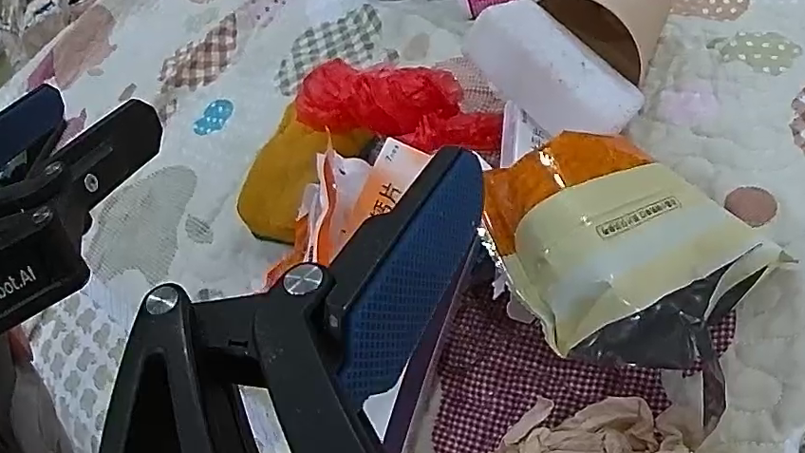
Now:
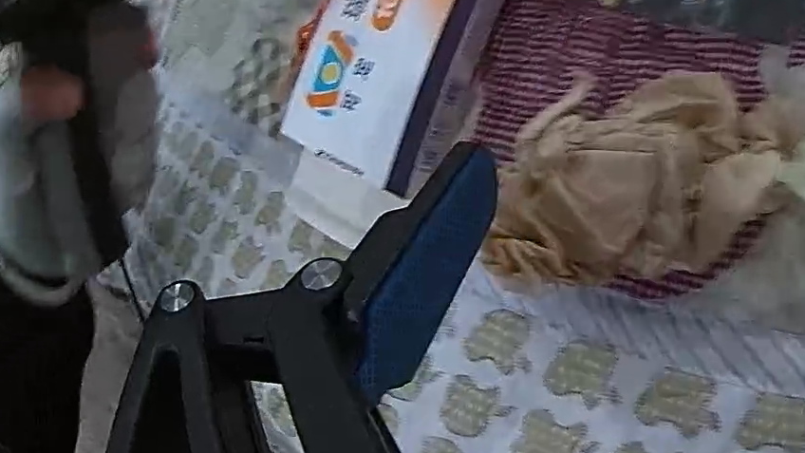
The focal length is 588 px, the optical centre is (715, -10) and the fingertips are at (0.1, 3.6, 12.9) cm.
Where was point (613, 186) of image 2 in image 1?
out of view
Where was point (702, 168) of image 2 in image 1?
out of view
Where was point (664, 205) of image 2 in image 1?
out of view
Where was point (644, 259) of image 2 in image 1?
out of view
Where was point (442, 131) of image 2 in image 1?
[417, 416]
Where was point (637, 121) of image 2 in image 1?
[587, 430]
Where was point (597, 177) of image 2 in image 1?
out of view
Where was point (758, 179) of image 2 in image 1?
out of view
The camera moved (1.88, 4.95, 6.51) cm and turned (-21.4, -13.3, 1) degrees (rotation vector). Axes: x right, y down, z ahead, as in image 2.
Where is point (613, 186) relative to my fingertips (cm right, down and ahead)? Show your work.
Same point in image 1: out of view, so can't triangulate
Depth: about 12.2 cm
Right of the camera: about -2.2 cm
Down from the camera: about 4.3 cm
Offset = (right, down, depth) - fingertips = (-2.2, 4.3, 12.2) - (0.1, 3.6, 12.9) = (-2.3, 0.7, -0.7) cm
Between the fingers? maybe
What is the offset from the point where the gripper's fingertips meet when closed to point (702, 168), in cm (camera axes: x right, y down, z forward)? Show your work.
Same point in image 1: out of view, so can't triangulate
Depth: about 13.0 cm
Right of the camera: about -0.3 cm
Down from the camera: about 4.1 cm
Offset = (right, down, depth) - fingertips = (-0.3, 4.1, 13.0) - (0.1, 3.6, 12.9) = (-0.4, 0.5, 0.1) cm
Between the fingers? yes
